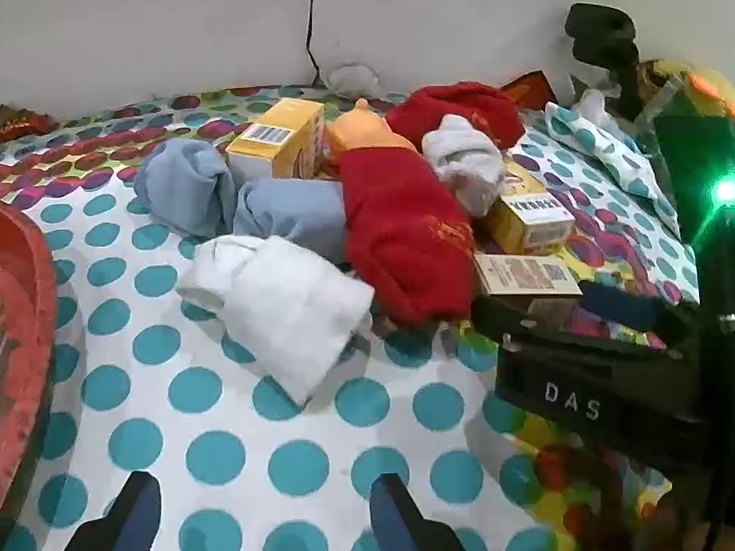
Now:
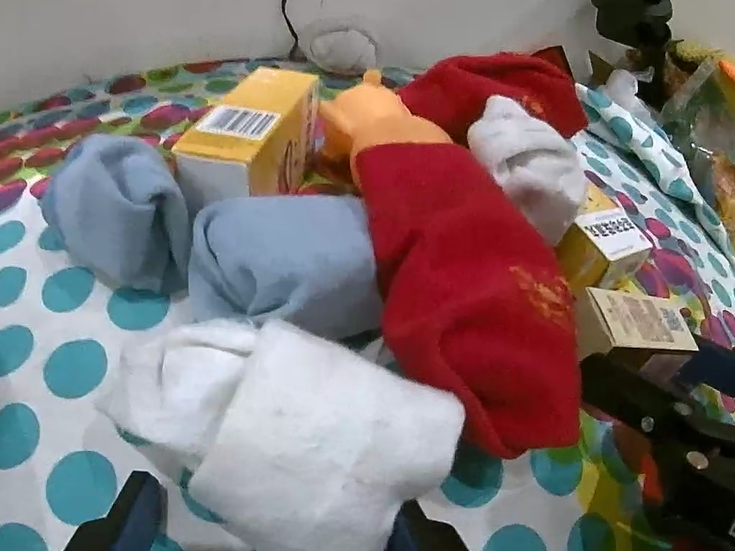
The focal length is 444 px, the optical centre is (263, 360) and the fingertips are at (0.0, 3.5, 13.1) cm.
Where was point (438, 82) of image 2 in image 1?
[411, 106]
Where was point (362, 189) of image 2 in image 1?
[341, 175]
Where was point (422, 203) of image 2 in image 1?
[375, 180]
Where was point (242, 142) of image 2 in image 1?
[269, 146]
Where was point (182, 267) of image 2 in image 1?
[229, 222]
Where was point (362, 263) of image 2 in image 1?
[338, 216]
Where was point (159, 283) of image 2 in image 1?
[214, 231]
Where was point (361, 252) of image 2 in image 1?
[338, 210]
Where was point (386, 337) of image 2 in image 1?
[349, 254]
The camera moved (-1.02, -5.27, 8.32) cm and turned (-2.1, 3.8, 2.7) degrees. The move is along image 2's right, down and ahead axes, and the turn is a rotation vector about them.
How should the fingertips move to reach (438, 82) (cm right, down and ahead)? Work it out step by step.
Match in image 1: (411, 106)
Lens distortion: large, but it mostly cancels out here
With the camera's turn undone = (411, 106) rotated by (2.1, -3.8, -2.7) degrees = (369, 83)
Disparity in x = 369 - 438 = -69 px
Pixels from centre = 369 - 263 = 106 px
Depth = (focal length × move right - pixels from centre × move ahead) / disparity = (444 × (-1.02) - 106 × 8.32) / (-69) = (-452.88 - 881.92) / (-69) = -1334.8 / (-69) = 19.3 cm
Right of the camera ≈ 9.5 cm
Down from the camera ≈ -15.1 cm
Offset = (right, down, depth) - fingertips = (9.5, -15.1, 19.3) - (0.0, 3.5, 13.1) = (9.5, -18.6, 6.2) cm
Would closing now pinch that exact spot? no
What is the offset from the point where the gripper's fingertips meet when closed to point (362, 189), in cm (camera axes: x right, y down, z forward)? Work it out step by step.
Match in image 1: (341, 175)
Lens distortion: large, but it mostly cancels out here
With the camera's turn undone = (341, 175) rotated by (2.1, -3.8, -2.7) degrees = (303, 155)
Disparity in x = 303 - 362 = -59 px
Pixels from centre = 303 - 263 = 40 px
Depth = (focal length × move right - pixels from centre × move ahead) / disparity = (444 × (-1.02) - 40 × 8.32) / (-59) = (-452.88 - 332.8) / (-59) = -785.68 / (-59) = 13.3 cm
Right of the camera ≈ 3.2 cm
Down from the camera ≈ -5.5 cm
Offset = (right, down, depth) - fingertips = (3.2, -5.5, 13.3) - (0.0, 3.5, 13.1) = (3.2, -9.0, 0.2) cm
Would closing now pinch that exact spot? no
